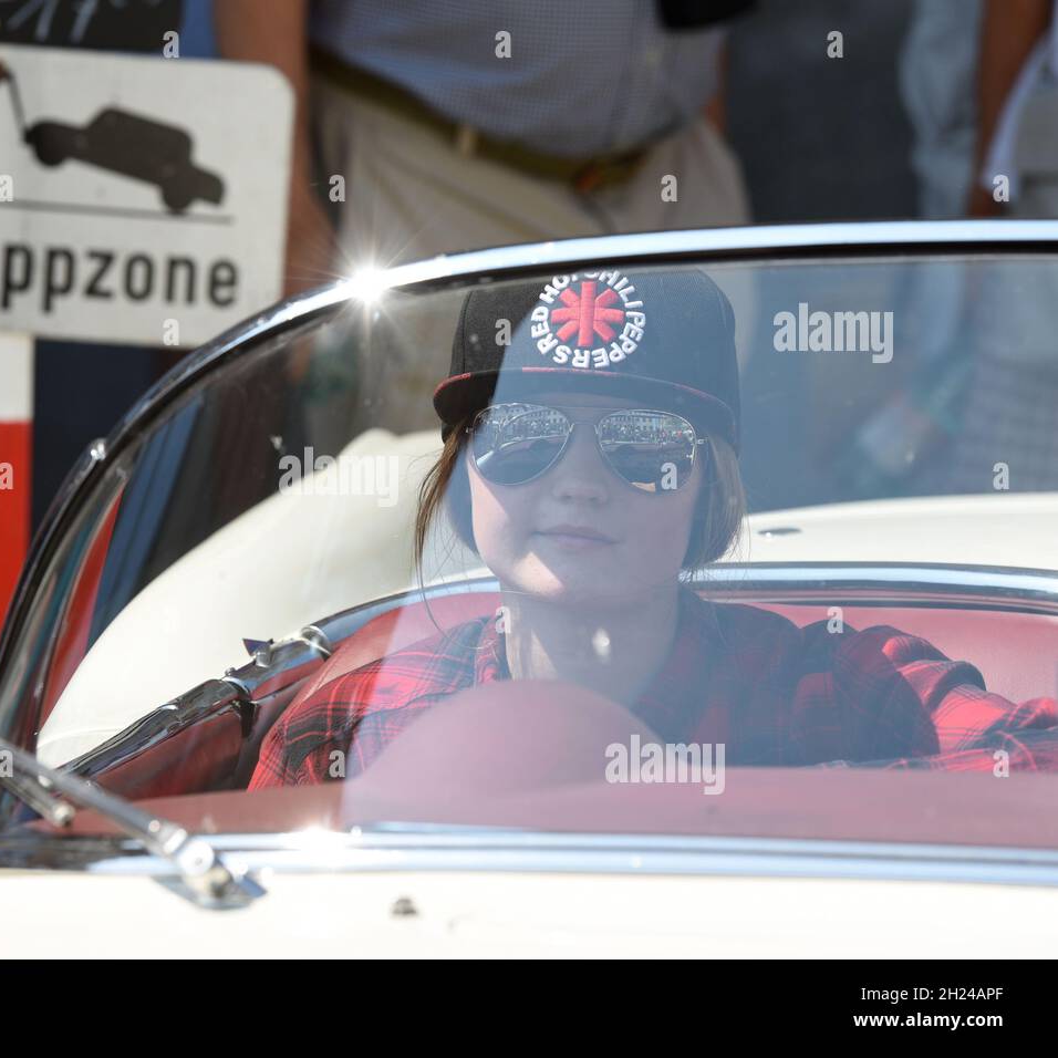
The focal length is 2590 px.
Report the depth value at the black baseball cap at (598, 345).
5.1 ft

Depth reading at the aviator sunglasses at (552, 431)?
5.2 ft

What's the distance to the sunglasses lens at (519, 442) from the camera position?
5.2 ft

